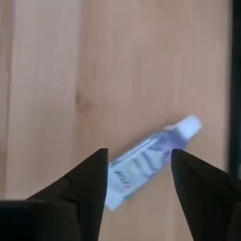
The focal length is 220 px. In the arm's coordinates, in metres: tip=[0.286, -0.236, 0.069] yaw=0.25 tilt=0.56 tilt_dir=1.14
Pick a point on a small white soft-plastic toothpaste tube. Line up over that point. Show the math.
Small white soft-plastic toothpaste tube: at (153, 158)
Going straight down, the gripper lands at: (102, 152)
Error right in the picture ≈ 0.038 m
Error up in the picture ≈ -0.006 m
Picture right, in the arm's axes = (cos(yaw), sin(yaw)) = (cos(0.25), sin(0.25)) = (0.969, 0.247)
Picture up, in the arm's axes = (-sin(yaw), cos(yaw)) = (-0.247, 0.969)
Move = error right × picture right + error up × picture up = 0.038 × (0.969, 0.247) + (-0.006) × (-0.247, 0.969) = (0.038, 0.004) m
Goal = tip + move = (0.286, -0.236) + (0.038, 0.004) = (0.324, -0.232) m
Length of the move = √(0.038² + 0.004²) = 0.038 m
Lined up to begin with (within 0.02 m)? 0.038 ≥ 0.02, so no
